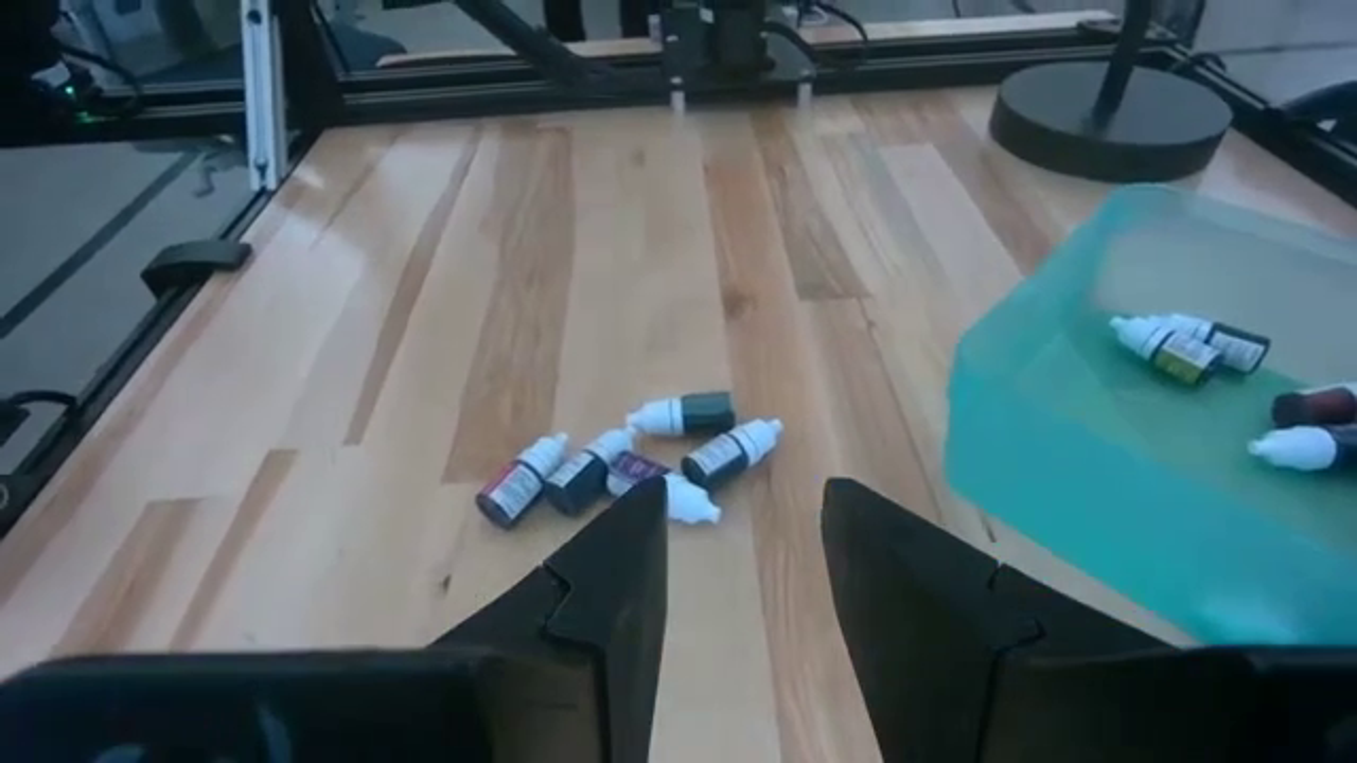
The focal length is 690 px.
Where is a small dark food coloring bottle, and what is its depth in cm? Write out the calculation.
Pixel: (577, 484)
Opposite edges: (551, 505), (633, 437)
Size in the image = √((633 − 551)² + (505 − 437)²) = 107 px
Actual size ≈ 4.6 cm
Distance = focal length × actual size / size in the image = 690 × 4.6 / 107 = 29.7 cm
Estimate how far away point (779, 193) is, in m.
0.472
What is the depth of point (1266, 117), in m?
0.485
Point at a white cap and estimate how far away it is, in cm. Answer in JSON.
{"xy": [1294, 448], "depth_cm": 27.7}
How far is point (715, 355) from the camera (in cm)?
35.6
